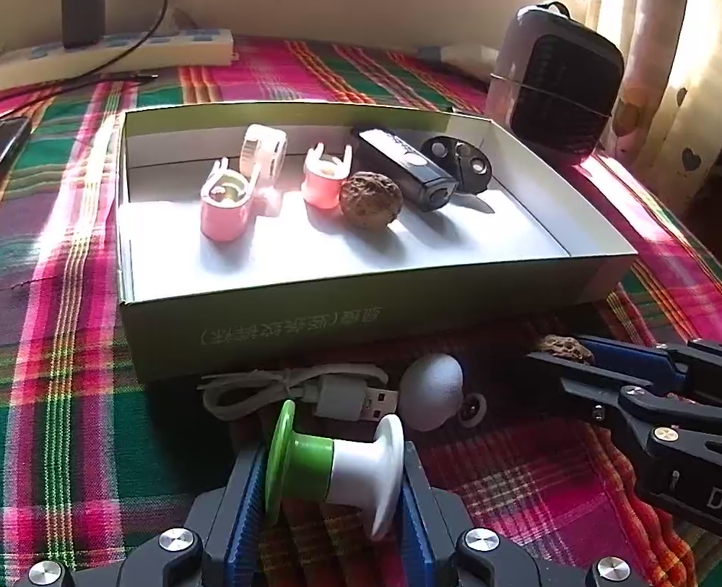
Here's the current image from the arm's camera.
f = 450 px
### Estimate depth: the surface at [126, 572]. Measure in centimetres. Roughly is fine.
It's 6 centimetres away.

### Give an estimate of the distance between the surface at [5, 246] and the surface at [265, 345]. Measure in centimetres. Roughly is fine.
Best guess: 14 centimetres.

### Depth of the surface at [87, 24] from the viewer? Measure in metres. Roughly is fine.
0.31 metres, roughly.

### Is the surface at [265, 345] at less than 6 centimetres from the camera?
no

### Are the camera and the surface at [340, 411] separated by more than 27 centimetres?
no

